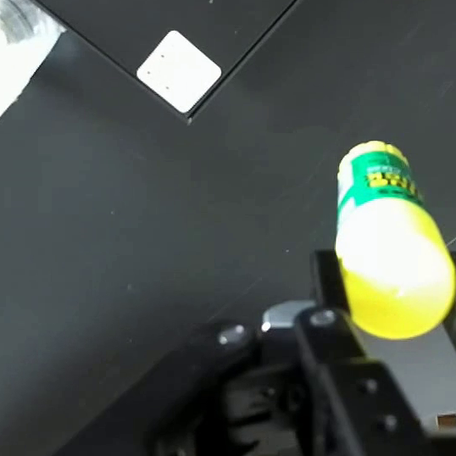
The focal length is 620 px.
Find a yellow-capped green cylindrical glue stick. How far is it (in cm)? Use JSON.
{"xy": [397, 264], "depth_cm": 15.3}
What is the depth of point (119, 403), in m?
0.100
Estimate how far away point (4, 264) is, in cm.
41.3
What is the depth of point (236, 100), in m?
0.342
